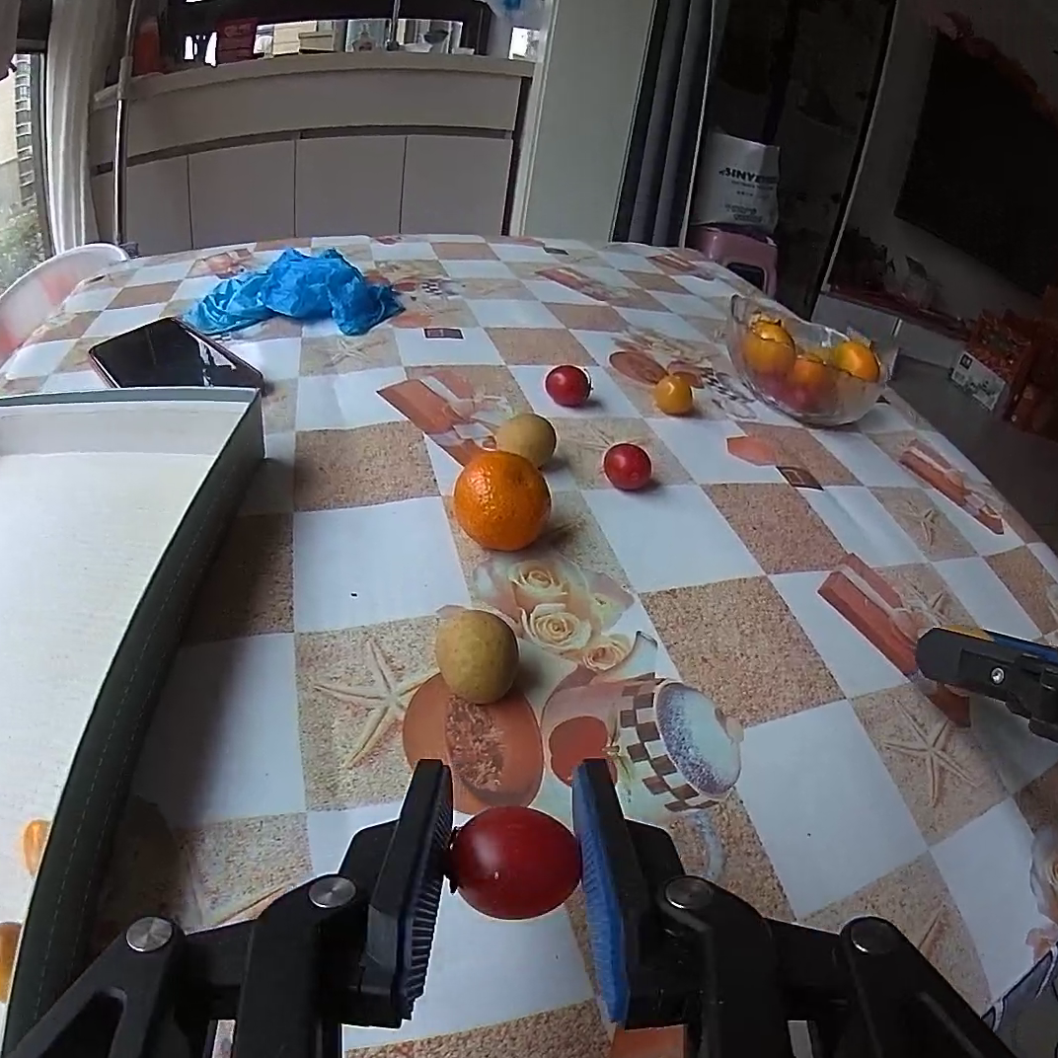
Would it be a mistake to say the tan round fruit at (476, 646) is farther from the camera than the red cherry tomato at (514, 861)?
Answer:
No
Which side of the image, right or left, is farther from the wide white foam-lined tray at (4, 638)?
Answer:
Right
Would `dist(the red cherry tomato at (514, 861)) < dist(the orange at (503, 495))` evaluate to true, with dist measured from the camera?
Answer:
Yes
